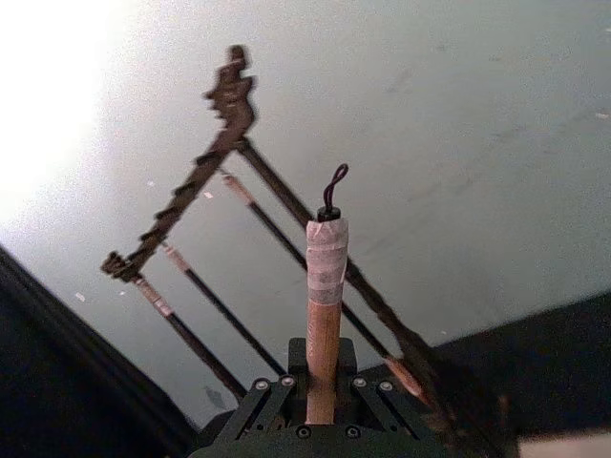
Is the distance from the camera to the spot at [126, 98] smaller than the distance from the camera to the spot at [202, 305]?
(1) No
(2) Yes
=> (2) Yes
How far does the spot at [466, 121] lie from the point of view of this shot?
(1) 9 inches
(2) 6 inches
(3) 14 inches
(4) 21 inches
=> (3) 14 inches
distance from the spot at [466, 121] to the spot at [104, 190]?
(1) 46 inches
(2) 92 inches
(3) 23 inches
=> (3) 23 inches
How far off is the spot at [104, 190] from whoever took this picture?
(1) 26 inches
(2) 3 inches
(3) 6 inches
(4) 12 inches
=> (1) 26 inches
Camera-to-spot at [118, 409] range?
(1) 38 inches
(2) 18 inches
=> (1) 38 inches
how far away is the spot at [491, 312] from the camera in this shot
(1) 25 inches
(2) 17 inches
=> (2) 17 inches
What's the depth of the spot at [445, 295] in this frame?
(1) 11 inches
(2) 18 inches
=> (2) 18 inches
